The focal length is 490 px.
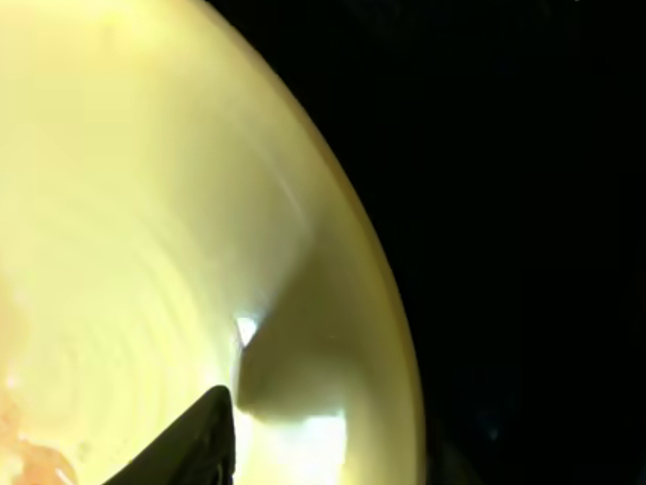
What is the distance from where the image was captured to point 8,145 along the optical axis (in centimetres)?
9.9

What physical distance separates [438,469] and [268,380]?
1.38 inches

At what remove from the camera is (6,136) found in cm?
9.8

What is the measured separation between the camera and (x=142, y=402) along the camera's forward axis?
107mm

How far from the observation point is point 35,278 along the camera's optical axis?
4.12 inches

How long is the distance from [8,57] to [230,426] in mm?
81

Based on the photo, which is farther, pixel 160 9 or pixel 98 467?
pixel 98 467

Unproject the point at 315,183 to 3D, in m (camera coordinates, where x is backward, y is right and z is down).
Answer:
(-0.083, -0.001, -0.010)

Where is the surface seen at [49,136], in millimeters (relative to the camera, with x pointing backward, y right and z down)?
(-96, -54, -21)

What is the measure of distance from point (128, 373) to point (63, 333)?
1.7 centimetres

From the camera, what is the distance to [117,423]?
4.30 inches

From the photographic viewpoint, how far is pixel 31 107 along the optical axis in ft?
0.313

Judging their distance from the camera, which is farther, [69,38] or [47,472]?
[47,472]

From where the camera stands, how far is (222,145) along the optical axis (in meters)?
0.088

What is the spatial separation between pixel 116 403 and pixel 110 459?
1.5 centimetres

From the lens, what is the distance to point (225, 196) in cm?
8.9

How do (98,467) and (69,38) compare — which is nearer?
(69,38)

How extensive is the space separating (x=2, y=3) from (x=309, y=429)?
97 mm

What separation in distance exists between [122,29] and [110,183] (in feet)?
0.092

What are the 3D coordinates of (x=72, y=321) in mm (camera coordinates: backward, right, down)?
(-106, -54, 17)

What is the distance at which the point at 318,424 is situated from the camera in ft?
0.310
